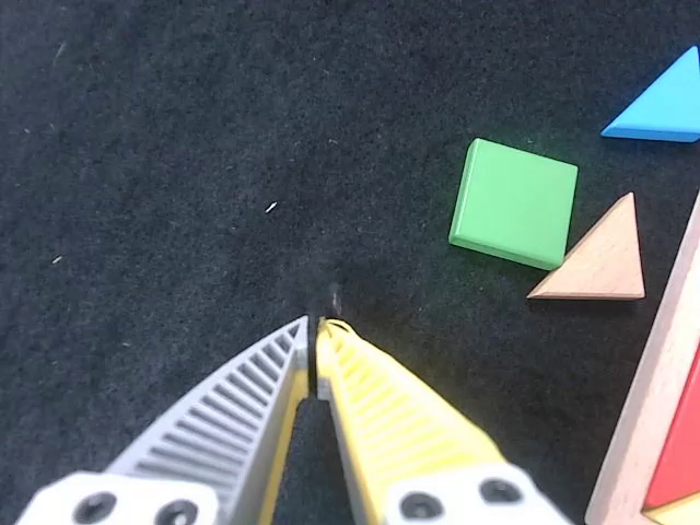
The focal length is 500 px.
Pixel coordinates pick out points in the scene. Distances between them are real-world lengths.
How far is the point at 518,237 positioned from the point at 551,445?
0.205ft

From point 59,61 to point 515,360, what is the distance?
179mm

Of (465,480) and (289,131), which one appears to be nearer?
(465,480)

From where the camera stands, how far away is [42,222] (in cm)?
15.8

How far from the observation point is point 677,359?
0.149 meters

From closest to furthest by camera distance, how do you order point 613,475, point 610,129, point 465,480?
point 465,480 → point 613,475 → point 610,129

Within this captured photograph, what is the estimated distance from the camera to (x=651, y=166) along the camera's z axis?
0.169 metres

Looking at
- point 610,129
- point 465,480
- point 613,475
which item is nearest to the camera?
point 465,480

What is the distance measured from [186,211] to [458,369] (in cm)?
9.9

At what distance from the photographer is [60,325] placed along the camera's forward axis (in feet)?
0.494

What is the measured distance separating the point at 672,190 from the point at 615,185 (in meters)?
0.020

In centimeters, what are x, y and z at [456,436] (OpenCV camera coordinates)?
(2.1, 3.3, 9.1)

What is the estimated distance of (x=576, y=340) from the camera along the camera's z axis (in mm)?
155

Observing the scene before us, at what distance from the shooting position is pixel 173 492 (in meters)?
0.073

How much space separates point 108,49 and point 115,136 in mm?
32

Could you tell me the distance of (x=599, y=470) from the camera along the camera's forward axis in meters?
0.147

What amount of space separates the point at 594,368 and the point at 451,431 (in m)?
0.085

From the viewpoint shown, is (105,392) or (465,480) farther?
(105,392)

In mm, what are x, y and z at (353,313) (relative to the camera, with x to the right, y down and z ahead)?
(5, 18, 154)

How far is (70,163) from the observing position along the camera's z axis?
6.39 inches

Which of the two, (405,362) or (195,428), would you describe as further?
(405,362)

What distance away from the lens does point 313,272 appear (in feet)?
0.514

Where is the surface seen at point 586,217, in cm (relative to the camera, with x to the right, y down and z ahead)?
(8.2, -1.3, 16.5)
